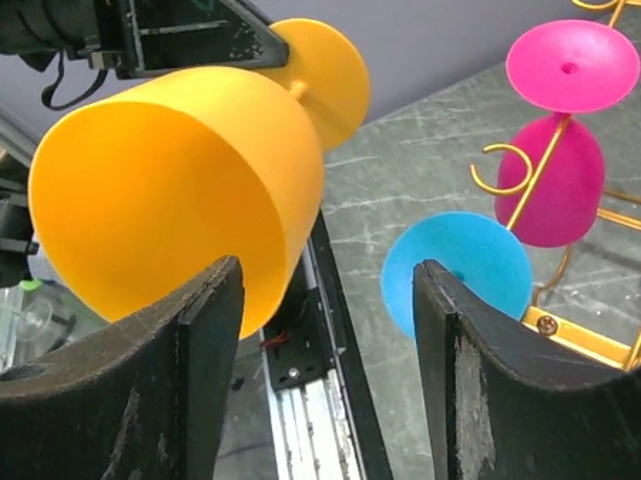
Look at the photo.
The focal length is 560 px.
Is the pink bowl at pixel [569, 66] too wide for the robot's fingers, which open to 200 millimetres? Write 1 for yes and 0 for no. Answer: 0
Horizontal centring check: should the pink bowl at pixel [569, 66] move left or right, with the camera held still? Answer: Left.
